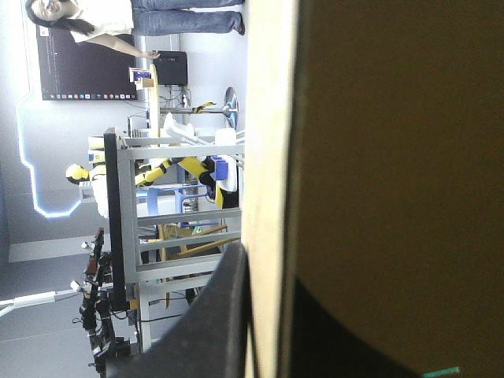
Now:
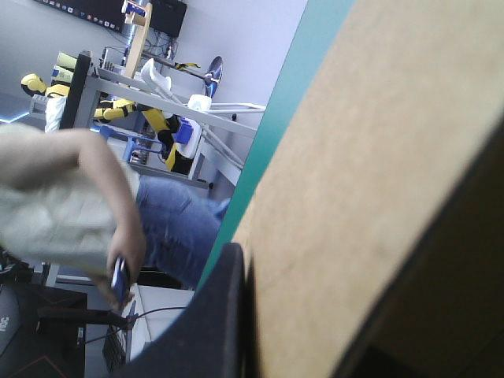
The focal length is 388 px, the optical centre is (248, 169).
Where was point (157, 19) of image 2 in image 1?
[164, 75]
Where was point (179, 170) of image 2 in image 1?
[230, 205]
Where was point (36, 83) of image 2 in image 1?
[79, 172]
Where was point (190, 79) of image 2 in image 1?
[210, 117]
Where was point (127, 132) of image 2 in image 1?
[173, 186]
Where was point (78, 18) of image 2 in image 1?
[96, 101]
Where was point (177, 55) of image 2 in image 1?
[193, 100]
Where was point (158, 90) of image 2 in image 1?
[185, 139]
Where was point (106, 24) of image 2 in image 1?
[122, 96]
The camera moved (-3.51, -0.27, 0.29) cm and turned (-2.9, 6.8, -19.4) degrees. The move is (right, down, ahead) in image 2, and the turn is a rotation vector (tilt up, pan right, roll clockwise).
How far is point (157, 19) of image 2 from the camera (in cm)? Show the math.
Match in image 1: (164, 75)
Lens distortion: small
Without the rotation = (164, 75) rotated by (2.9, -6.8, 19.4) degrees = (155, 20)
Shift in x = 155 - 157 = -2 px, too small to triangulate
Depth by eye ≈ 504.5 cm
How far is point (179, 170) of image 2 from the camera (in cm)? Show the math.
Match in image 1: (230, 205)
Lens distortion: small
Without the rotation = (230, 205) rotated by (2.9, -6.8, 19.4) degrees = (177, 170)
Shift in x = 177 - 179 = -2 px, too small to triangulate
Depth by eye ≈ 374.5 cm
